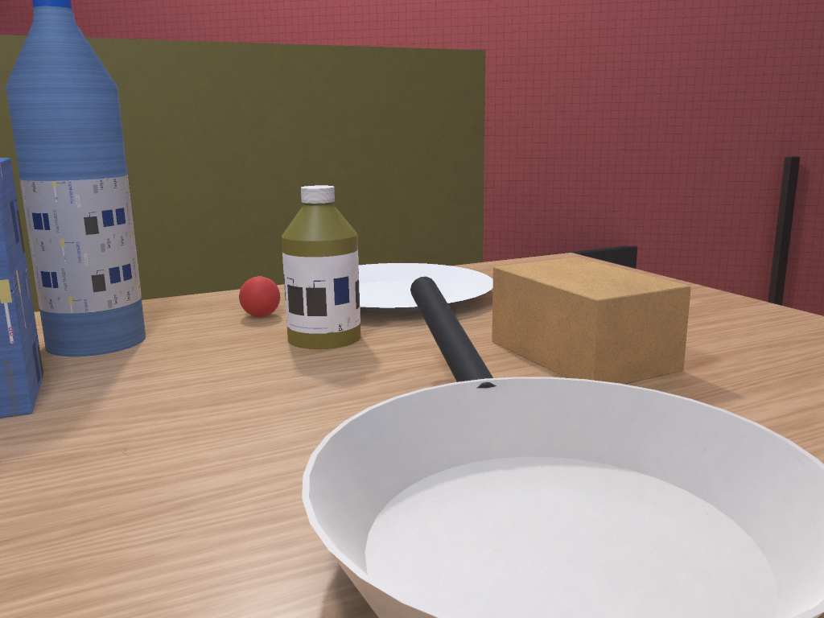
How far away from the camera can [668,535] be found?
0.349 meters

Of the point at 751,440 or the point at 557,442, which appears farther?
the point at 557,442

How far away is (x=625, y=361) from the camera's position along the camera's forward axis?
0.551 meters

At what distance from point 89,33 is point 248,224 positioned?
2905mm

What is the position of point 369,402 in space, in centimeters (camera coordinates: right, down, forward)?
(-3.1, 6.9, 52.8)

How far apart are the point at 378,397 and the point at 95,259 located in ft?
0.942

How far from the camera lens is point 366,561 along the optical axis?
0.332m

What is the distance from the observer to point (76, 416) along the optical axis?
51.0 cm

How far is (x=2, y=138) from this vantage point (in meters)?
0.981

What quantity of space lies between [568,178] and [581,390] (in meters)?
2.886

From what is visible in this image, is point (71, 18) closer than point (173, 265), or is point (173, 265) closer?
point (71, 18)

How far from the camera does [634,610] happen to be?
0.973ft

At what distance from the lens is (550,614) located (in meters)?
0.295

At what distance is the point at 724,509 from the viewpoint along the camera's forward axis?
368mm

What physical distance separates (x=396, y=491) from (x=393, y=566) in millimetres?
65

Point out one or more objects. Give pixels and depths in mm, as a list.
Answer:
- box (591, 319): 535 mm
- bottle (75, 189): 606 mm

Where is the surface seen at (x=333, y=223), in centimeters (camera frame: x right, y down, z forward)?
(-7.0, -7.6, 63.8)

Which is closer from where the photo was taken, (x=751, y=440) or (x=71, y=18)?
(x=751, y=440)
